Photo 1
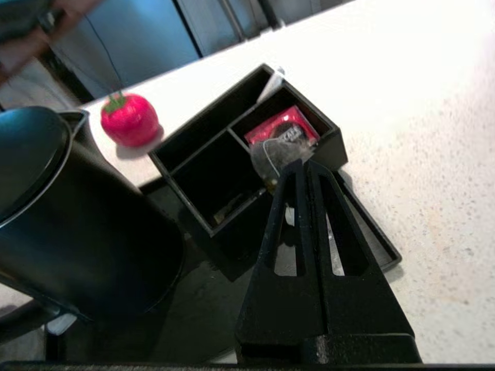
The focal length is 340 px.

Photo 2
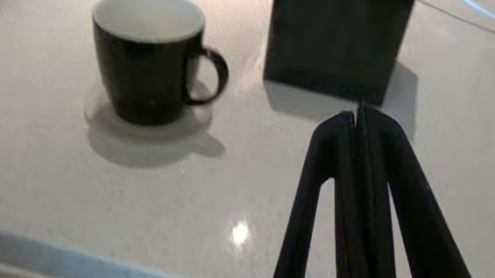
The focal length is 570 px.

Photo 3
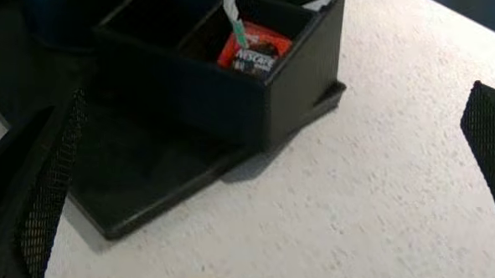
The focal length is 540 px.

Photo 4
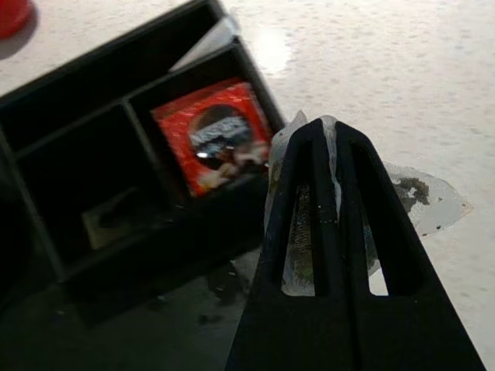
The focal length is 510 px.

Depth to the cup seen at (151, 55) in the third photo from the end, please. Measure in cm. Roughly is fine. 45 cm.
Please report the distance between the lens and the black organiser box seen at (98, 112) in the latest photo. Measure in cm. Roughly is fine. 33 cm.
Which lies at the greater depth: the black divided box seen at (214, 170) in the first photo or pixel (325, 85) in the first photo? Pixel (325, 85) in the first photo.
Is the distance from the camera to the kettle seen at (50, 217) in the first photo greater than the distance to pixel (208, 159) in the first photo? No.
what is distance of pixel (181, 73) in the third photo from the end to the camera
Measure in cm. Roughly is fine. 47 cm.
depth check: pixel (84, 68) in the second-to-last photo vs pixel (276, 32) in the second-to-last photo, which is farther Pixel (84, 68) in the second-to-last photo.
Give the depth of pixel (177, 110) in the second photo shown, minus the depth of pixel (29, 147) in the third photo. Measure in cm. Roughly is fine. 40 cm.
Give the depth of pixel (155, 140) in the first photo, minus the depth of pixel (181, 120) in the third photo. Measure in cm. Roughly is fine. 9 cm.
